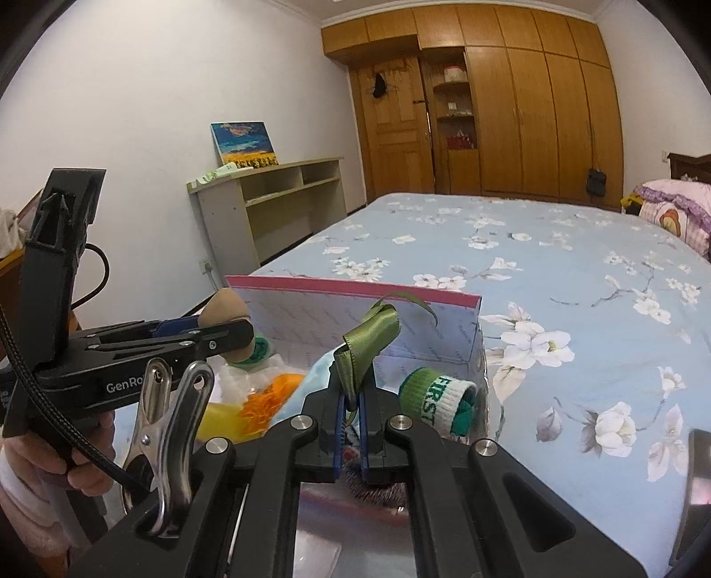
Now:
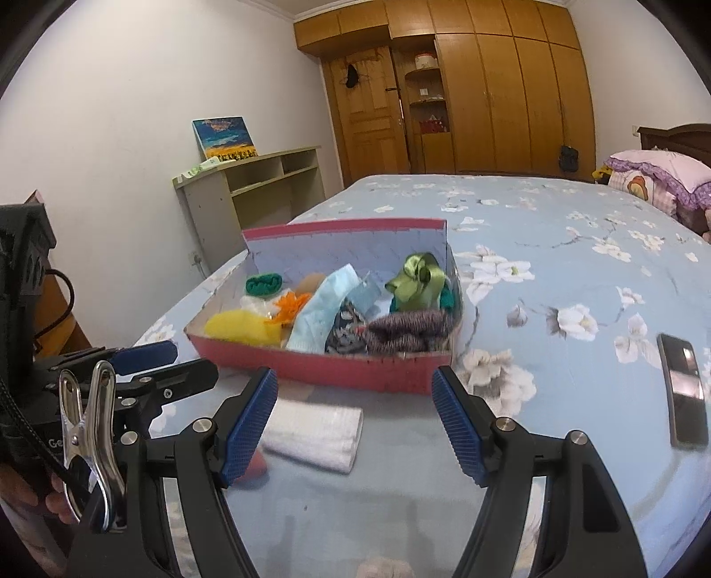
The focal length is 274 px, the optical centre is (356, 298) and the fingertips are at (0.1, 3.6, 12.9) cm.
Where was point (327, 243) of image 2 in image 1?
[324, 305]
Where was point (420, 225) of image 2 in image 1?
[443, 300]
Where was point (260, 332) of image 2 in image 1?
[230, 431]
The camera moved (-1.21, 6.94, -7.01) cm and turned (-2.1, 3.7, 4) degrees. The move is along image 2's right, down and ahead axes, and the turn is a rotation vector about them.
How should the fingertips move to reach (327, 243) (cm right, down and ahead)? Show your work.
In image 1: (324, 305)
Lens distortion: small
With the camera's turn undone = (324, 305) rotated by (2.1, -3.7, -4) degrees = (306, 298)
Shift in y = 298 - 243 = 55 px
Pixels from centre = 298 - 298 = 0 px
Depth = (focal length · move down - pixels from centre · move ahead) / shift = (274 · 6.94 - 0 · (-7.01)) / 55 = (1901.56 - 0) / 55 = 1901.56 / 55 = 34.6 cm
Right of the camera ≈ -3.8 cm
Down from the camera ≈ -7.0 cm
Offset = (right, down, depth) - fingertips = (-3.8, -7.0, 34.6) - (0.1, 3.6, 12.9) = (-3.9, -10.6, 21.7) cm
Is that point where the fingertips would close? no
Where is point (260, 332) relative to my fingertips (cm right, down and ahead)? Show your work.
In image 1: (230, 431)
Lens distortion: too large to triangulate
Estimated depth ≈ 24.2 cm
Right of the camera ≈ -9.0 cm
Down from the camera ≈ 3.1 cm
Offset = (right, down, depth) - fingertips = (-9.0, 3.1, 24.2) - (0.1, 3.6, 12.9) = (-9.1, -0.5, 11.3) cm
Is that point where the fingertips would close? no
